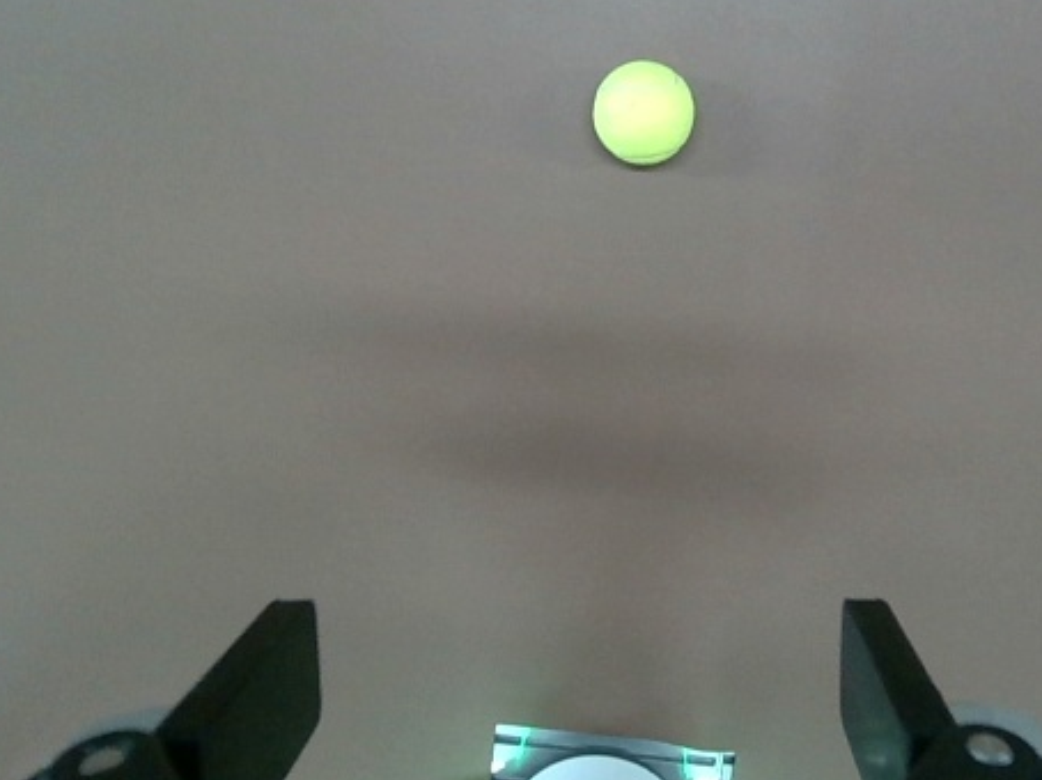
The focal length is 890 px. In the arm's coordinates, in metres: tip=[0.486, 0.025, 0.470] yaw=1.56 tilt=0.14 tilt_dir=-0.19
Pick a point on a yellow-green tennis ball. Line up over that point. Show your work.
Yellow-green tennis ball: at (643, 113)
Spot straight below the gripper: (640, 214)
Error right in the picture ≈ 0.004 m
Error up in the picture ≈ 0.072 m
Picture right, in the arm's axes = (cos(yaw), sin(yaw)) = (cos(1.56), sin(1.56)) = (0.011, 1.000)
Picture up, in the arm's axes = (-sin(yaw), cos(yaw)) = (-1.000, 0.011)
Move = error right × picture right + error up × picture up = 0.004 × (0.011, 1.000) + 0.072 × (-1.000, 0.011) = (-0.072, 0.005) m
New position = tip + move = (0.486, 0.025) + (-0.072, 0.005) = (0.414, 0.030) m
Distance to move = √((-0.072)² + 0.005²) = 0.072 m
Lined up before moving (within 0.02 m)? 0.072 ≥ 0.02, so no
